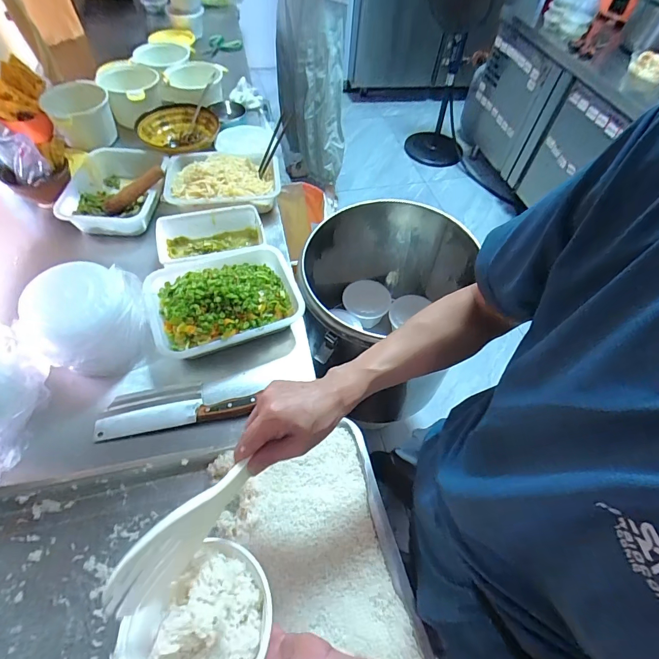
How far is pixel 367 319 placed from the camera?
44.54 inches

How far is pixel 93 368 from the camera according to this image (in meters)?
0.68

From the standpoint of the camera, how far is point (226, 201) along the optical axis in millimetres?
890

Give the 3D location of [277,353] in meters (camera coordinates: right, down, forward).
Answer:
(-0.111, 0.051, 0.802)

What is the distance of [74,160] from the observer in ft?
3.37

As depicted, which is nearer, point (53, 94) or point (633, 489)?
point (633, 489)

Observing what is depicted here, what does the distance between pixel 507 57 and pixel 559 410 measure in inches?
94.86

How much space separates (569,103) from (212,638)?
83.07 inches

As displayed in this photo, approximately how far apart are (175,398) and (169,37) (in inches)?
54.09

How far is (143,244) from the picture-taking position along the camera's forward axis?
942 millimetres

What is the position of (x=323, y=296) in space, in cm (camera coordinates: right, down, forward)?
(-2.0, -10.3, 118.2)

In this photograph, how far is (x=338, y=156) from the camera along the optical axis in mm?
1964

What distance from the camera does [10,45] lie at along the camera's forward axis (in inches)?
50.00

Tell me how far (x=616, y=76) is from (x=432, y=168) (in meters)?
0.98

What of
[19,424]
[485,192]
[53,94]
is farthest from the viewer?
[485,192]

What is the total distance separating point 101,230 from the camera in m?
0.89

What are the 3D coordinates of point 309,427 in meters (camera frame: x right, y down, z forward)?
(-0.021, 0.103, 0.395)

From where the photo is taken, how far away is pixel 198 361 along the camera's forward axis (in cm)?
74.4

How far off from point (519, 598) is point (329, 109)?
1.92 meters

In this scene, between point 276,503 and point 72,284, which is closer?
point 276,503

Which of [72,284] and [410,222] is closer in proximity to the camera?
[72,284]

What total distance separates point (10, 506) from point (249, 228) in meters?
0.68

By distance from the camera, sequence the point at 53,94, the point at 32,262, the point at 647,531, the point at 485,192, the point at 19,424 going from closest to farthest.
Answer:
the point at 647,531, the point at 19,424, the point at 32,262, the point at 53,94, the point at 485,192
